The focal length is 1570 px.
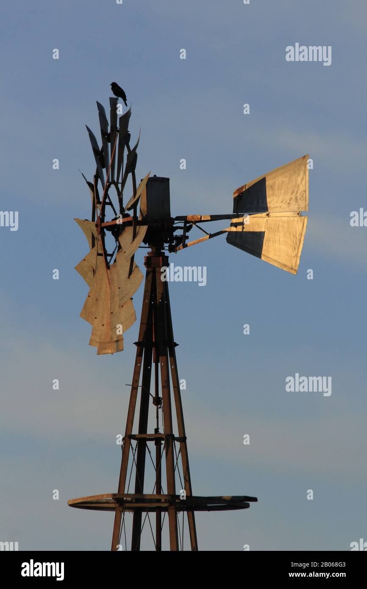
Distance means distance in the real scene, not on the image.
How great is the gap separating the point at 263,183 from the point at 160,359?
6.58 meters

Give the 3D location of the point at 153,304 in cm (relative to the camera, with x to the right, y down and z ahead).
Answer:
(-99, 34, 5131)

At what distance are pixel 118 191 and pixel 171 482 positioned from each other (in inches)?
378

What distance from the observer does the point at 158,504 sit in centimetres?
4847

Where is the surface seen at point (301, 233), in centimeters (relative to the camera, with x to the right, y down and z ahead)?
(370, -191, 4953)

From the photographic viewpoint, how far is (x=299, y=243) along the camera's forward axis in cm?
4953

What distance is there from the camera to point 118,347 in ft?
159

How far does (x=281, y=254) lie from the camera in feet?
164

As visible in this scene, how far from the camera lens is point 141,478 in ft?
165

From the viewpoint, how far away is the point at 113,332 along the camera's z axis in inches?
1918

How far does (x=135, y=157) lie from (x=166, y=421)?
8.63 meters

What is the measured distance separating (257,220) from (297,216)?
5.45ft

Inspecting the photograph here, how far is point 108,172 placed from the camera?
51312 mm

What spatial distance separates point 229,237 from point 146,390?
567 cm

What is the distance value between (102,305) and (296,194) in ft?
23.3

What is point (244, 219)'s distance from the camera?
2010 inches

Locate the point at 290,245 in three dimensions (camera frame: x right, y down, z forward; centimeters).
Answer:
(340, -156, 4981)

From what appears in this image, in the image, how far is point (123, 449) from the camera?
164 feet
